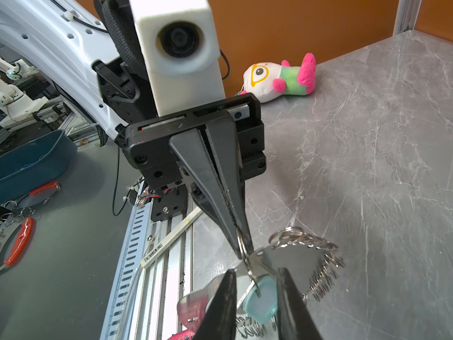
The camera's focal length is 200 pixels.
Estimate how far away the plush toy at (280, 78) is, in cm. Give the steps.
Real size ≈ 18.0 cm
Opposite edges: (242, 87), (314, 72)
Size in pixels = √((314 − 242)² + (87 − 72)²) = 74 px
Distance from the camera = focal length × real size ÷ size in pixels = 200 × 18.0 ÷ 74 = 48.6 cm
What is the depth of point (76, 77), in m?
0.275
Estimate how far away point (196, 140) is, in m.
0.131
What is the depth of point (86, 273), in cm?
35.6
